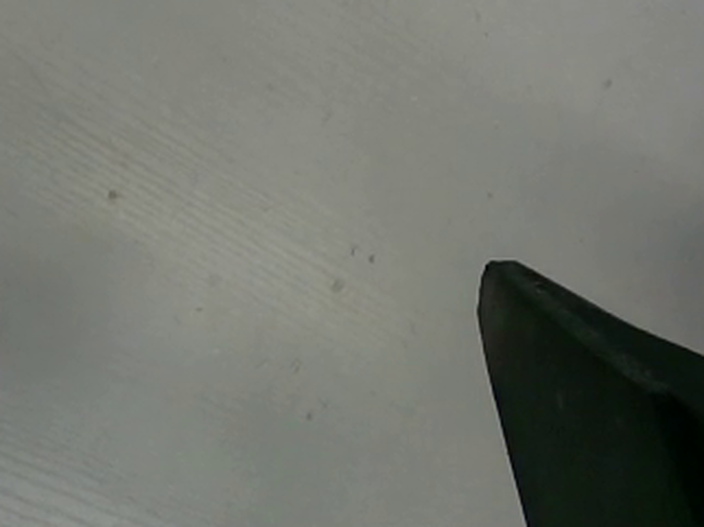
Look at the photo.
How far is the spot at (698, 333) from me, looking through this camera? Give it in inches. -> 15.1 in
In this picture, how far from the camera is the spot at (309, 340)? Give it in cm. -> 29.7 cm
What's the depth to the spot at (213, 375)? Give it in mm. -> 282 mm
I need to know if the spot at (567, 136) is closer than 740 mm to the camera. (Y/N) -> Y
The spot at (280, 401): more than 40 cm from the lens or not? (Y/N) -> N
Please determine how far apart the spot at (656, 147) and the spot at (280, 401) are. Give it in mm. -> 193 mm
